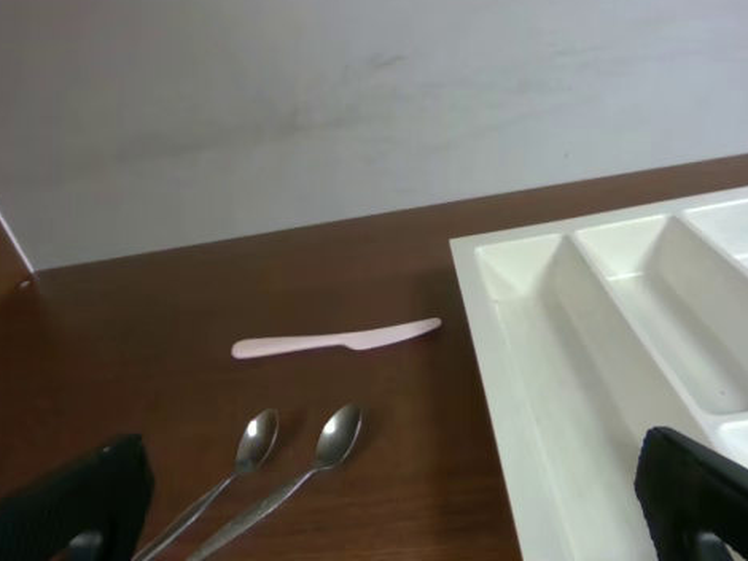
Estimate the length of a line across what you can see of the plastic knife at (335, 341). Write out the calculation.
Physical size ≈ 17.0 cm
Edge pixels: (231, 353), (433, 330)
Apparent size = √((433 − 231)² + (353 − 330)²) = 203 px
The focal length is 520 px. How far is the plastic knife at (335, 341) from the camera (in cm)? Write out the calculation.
Depth = focal length × physical size ÷ apparent size = 520 × 17.0 ÷ 203 = 43.5 cm
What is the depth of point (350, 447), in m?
0.317
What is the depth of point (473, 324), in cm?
33.6
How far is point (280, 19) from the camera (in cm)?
53.6
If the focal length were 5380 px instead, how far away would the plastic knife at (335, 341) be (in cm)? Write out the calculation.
Depth = focal length × physical size ÷ apparent size = 5380 × 17.0 ÷ 203 = 450.5 cm
